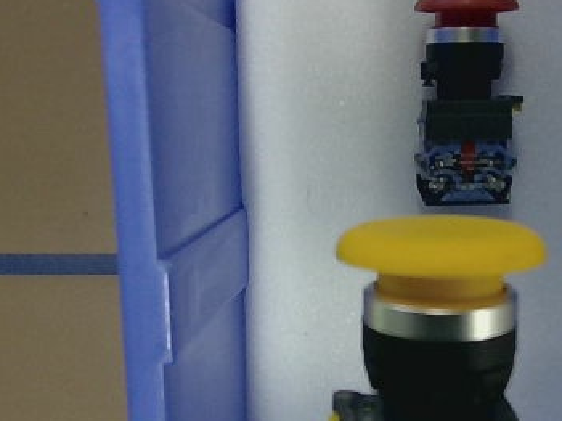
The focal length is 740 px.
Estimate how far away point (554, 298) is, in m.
0.315
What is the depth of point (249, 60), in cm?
29.9
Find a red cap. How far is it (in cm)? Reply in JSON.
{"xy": [460, 10], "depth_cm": 26.5}
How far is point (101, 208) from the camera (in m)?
0.336
